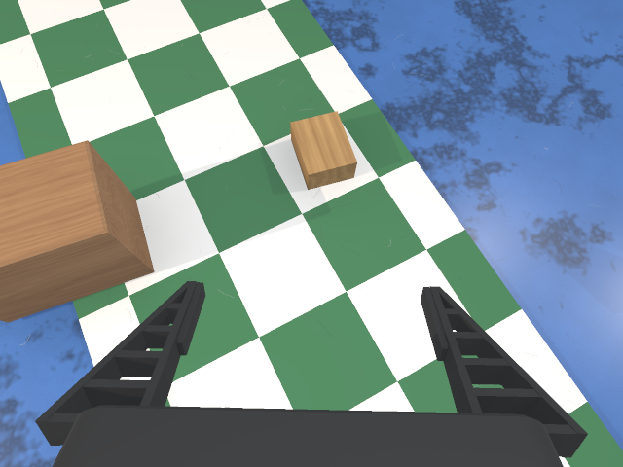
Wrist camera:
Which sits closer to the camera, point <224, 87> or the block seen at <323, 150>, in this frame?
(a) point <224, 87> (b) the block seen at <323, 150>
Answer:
(b) the block seen at <323, 150>
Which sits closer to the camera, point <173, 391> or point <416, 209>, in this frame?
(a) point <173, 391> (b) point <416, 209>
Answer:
(a) point <173, 391>
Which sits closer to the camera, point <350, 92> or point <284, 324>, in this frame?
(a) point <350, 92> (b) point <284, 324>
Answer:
(b) point <284, 324>
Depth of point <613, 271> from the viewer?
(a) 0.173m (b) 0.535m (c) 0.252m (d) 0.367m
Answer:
(c) 0.252m
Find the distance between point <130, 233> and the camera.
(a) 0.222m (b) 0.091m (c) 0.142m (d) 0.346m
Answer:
(a) 0.222m
